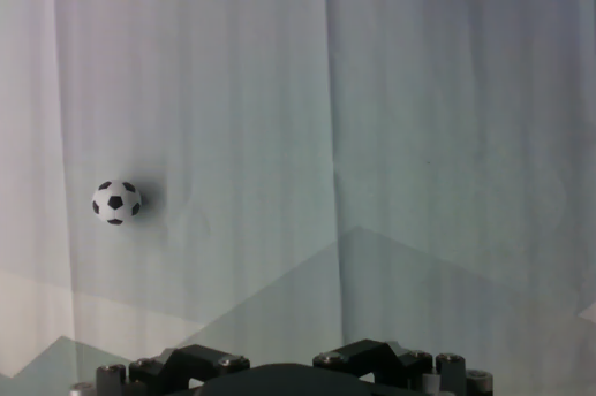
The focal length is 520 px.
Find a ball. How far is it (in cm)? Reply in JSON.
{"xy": [117, 197], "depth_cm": 39.0}
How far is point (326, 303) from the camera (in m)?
0.427
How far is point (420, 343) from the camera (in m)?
0.428
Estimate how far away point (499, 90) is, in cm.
43.1
